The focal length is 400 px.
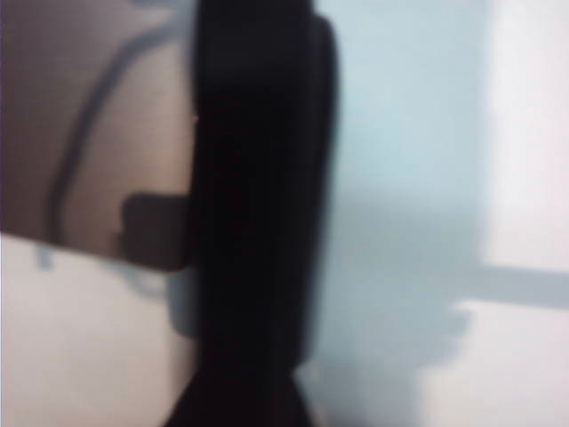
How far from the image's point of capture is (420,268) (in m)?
0.12

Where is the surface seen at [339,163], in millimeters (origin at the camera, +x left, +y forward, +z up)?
(-13, 107, 13)

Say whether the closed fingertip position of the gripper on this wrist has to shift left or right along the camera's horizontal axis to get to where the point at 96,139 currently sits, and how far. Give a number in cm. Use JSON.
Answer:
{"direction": "left", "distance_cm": 3.9}

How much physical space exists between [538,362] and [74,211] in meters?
0.14

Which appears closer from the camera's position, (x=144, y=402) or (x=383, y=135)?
(x=383, y=135)

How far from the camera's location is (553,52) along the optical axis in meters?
0.09

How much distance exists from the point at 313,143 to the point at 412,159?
2.6cm

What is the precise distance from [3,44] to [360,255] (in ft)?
0.35

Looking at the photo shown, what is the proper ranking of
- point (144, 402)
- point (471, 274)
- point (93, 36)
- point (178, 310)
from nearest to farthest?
point (93, 36)
point (471, 274)
point (178, 310)
point (144, 402)

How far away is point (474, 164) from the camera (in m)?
0.10

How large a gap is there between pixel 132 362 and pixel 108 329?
1.6cm

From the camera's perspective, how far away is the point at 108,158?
10.4 centimetres

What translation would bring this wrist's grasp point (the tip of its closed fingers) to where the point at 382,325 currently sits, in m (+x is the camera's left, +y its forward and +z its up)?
(-0.038, 0.029, 0.002)

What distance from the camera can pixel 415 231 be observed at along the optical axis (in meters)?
0.11

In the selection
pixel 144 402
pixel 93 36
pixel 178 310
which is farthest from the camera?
pixel 144 402

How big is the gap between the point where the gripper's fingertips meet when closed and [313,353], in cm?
4.1

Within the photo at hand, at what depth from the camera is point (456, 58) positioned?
0.304ft

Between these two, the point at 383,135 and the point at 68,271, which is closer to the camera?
the point at 383,135

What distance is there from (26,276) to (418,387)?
0.14 meters

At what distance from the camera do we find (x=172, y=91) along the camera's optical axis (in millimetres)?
99

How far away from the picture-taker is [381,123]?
98mm

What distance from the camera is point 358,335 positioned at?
0.13 m

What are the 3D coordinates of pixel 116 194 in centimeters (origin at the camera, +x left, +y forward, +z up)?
(4.6, 10.7, 0.5)

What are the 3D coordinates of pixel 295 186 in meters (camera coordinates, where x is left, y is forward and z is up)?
(-0.002, 0.112, 0.007)

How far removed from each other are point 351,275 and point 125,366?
0.312ft

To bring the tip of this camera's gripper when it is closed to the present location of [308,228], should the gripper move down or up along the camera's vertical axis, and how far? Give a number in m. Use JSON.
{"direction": "up", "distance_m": 0.033}

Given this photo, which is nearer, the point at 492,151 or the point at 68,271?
the point at 492,151
